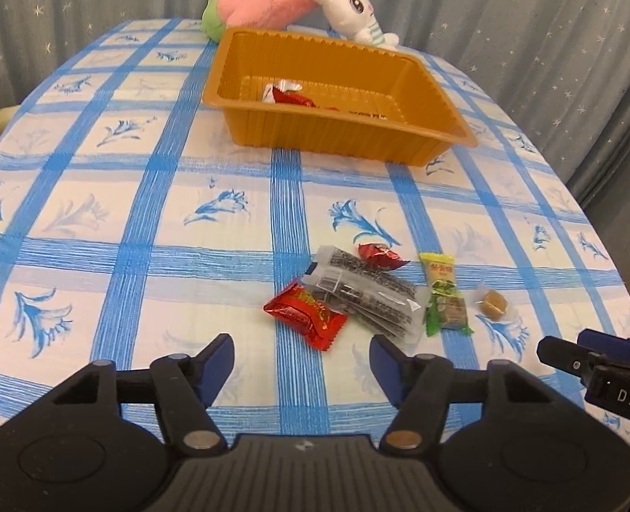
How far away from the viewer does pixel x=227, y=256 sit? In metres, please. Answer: 0.240 metres.
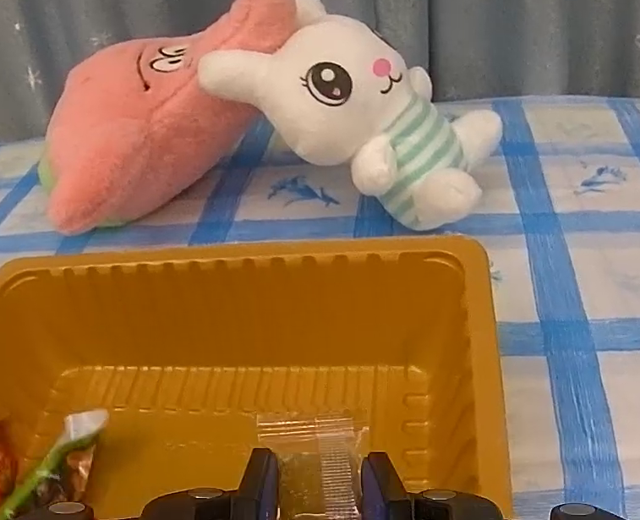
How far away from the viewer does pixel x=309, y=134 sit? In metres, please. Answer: 0.370 metres.
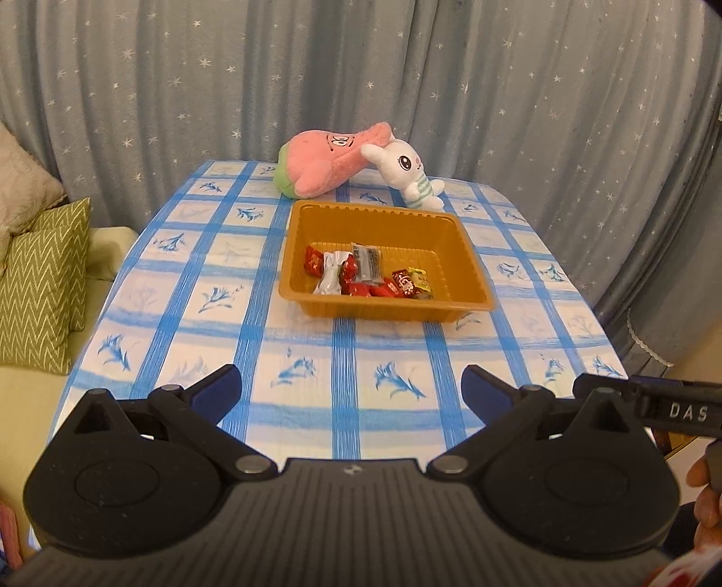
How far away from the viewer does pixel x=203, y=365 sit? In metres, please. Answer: 0.356 metres.
